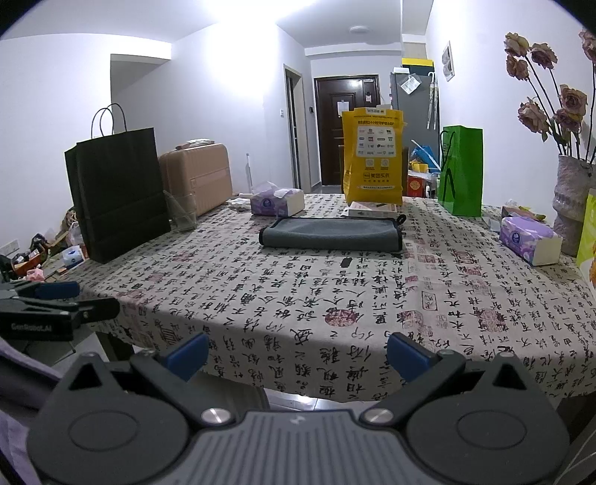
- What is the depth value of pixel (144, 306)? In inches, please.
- ~16.0 inches.
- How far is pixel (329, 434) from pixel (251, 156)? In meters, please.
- ~3.372 meters.
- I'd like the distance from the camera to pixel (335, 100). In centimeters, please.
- ~438.0 centimeters.
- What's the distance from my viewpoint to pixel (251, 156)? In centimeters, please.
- ~307.4 centimeters.
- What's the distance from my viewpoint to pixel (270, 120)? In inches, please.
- ~119.4 inches.
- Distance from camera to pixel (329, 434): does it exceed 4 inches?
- No.
